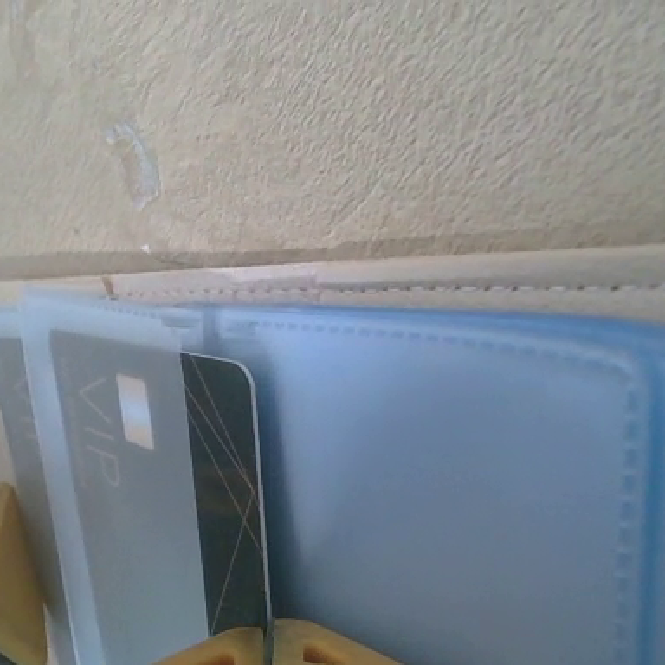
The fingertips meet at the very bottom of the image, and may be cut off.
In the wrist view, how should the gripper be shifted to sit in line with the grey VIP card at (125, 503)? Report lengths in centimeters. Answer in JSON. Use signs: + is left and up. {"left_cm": 2.5, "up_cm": 0.8}
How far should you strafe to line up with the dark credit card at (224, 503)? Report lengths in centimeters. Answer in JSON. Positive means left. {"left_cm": 0.7}
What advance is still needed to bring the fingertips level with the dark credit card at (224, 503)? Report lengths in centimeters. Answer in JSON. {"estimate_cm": 0.9}
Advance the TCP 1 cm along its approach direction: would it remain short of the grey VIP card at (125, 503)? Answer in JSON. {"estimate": true}
